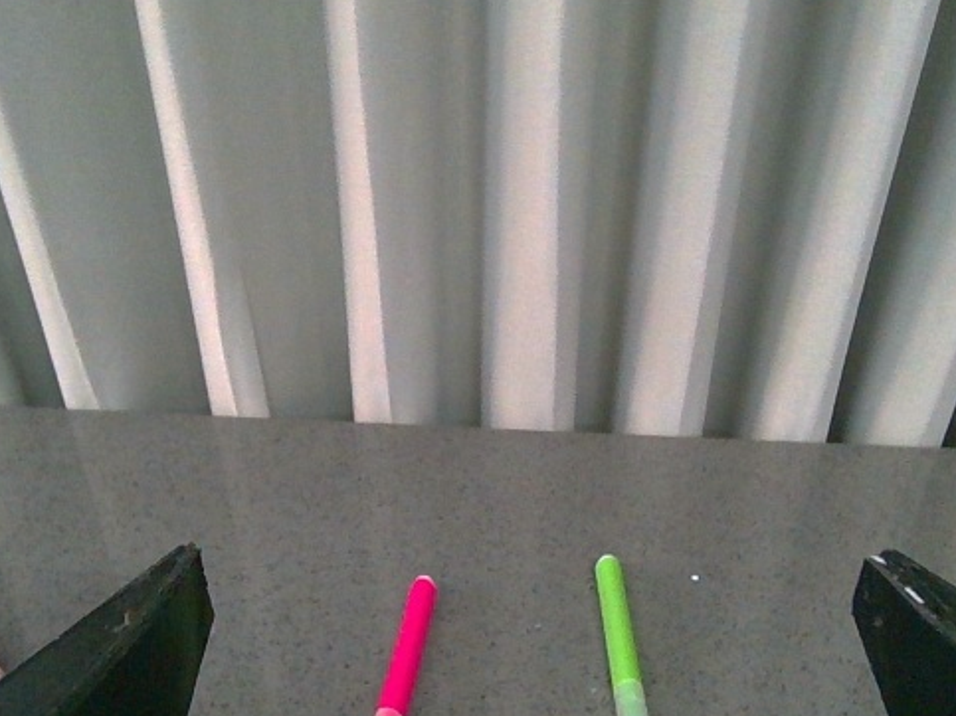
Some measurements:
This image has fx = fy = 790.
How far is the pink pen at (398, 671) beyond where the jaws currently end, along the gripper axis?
20.7 centimeters or so.

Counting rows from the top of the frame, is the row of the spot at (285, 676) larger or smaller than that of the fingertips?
The row number is larger for the spot at (285, 676).

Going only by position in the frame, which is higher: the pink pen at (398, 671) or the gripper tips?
In the frame, the gripper tips appear higher than the pink pen at (398, 671).

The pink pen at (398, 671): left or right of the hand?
From what I can see, left.

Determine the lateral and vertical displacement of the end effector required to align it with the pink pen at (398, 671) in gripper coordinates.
Move the gripper 3.8 centimeters left and 26.0 centimeters down.

